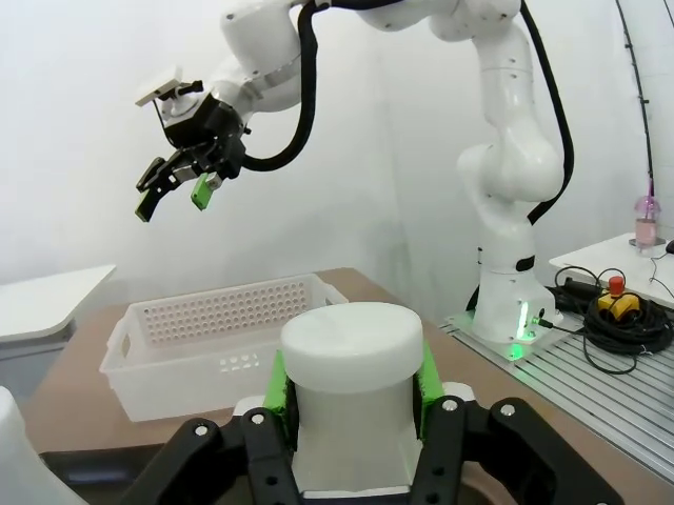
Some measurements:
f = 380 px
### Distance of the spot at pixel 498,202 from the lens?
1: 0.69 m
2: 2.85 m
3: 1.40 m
1: 0.69 m

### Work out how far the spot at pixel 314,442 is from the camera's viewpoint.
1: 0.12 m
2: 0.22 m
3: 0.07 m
1: 0.12 m

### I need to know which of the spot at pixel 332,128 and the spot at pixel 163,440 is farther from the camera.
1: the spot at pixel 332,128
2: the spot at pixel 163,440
1: the spot at pixel 332,128

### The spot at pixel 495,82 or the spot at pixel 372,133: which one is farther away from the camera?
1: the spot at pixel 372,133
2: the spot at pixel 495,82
1: the spot at pixel 372,133

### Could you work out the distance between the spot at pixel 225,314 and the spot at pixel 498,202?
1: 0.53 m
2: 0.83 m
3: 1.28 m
1: 0.53 m

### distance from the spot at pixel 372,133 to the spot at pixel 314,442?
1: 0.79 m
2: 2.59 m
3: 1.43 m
3: 1.43 m

